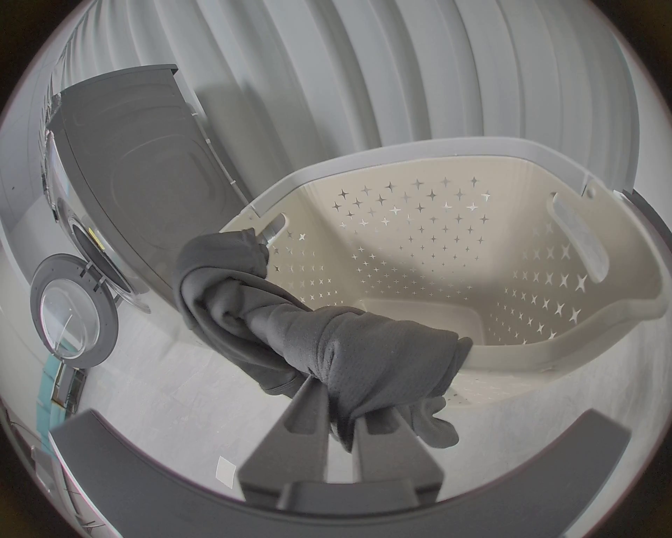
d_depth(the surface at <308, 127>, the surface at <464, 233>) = 30.5 cm
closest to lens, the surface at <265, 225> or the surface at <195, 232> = the surface at <265, 225>
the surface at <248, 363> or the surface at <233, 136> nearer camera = the surface at <248, 363>
